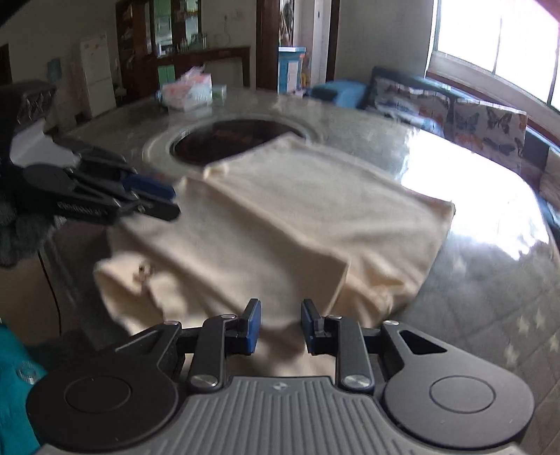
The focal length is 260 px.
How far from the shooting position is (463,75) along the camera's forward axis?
1.626m

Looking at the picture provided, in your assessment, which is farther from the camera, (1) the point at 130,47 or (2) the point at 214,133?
(1) the point at 130,47

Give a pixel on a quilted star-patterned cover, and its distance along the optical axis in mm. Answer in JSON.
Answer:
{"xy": [490, 273], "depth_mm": 218}

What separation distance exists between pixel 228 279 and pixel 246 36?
9.405 feet

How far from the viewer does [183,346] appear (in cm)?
8.3

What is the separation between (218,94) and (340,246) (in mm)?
683

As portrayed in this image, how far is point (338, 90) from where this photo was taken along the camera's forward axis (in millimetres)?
1347

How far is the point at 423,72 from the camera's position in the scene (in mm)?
1488

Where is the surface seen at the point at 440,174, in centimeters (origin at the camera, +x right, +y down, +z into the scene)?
(27.2, -11.9, 37.2)

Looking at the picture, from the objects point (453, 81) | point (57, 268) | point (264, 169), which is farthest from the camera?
point (453, 81)

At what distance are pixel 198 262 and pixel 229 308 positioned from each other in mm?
51

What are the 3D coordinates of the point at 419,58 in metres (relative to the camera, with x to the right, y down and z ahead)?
(1.086, -1.456, 1.431)

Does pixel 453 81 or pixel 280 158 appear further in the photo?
pixel 453 81

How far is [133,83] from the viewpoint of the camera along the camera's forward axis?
10.838ft

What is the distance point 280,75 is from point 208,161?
10.421ft

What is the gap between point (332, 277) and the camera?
0.594 ft

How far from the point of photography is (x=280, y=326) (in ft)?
0.552

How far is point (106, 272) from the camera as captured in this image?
0.550 feet
